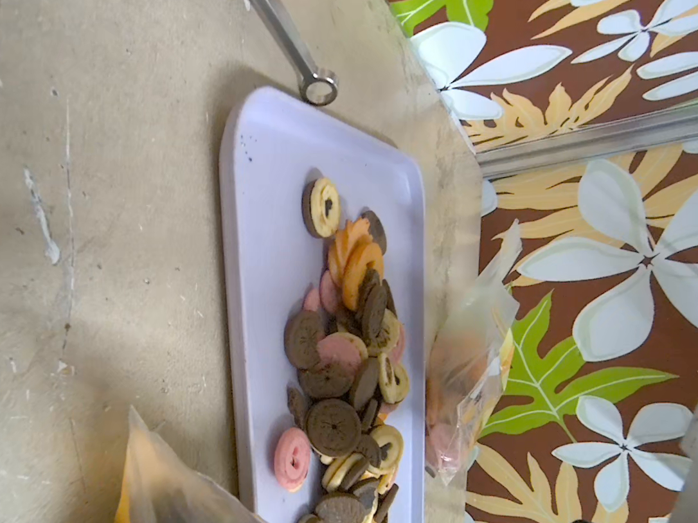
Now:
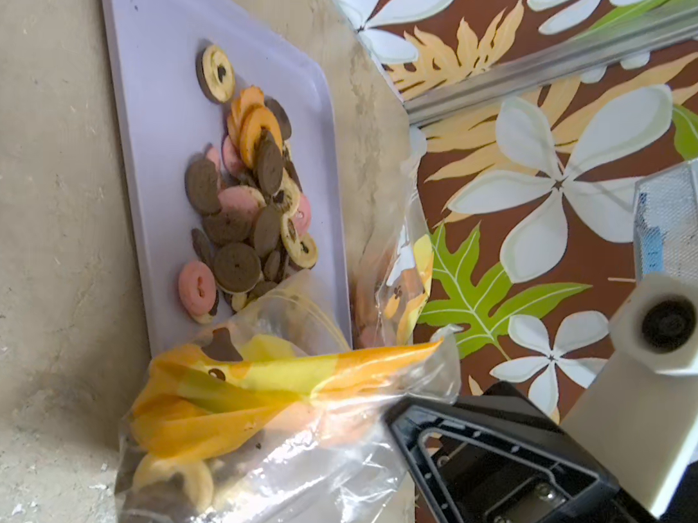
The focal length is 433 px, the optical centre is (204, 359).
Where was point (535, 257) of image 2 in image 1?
[613, 336]
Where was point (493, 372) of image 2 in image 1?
[556, 452]
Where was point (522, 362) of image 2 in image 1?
[590, 446]
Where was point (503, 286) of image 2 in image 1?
[574, 362]
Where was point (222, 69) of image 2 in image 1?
[329, 203]
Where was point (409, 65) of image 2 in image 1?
[489, 122]
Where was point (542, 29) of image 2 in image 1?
[646, 95]
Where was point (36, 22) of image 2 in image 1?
[153, 212]
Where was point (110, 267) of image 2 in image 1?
[209, 462]
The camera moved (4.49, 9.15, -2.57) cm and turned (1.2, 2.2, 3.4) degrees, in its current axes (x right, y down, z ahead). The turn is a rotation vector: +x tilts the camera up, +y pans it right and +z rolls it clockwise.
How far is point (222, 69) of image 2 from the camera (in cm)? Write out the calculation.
Same point in image 1: (329, 203)
Lens distortion: small, but non-square pixels can throw off triangulation
Depth by eye ≈ 27.7 cm
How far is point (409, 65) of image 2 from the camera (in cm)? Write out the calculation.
Same point in image 1: (489, 122)
Lens distortion: small, but non-square pixels can throw off triangulation
Depth by eye ≈ 62.7 cm
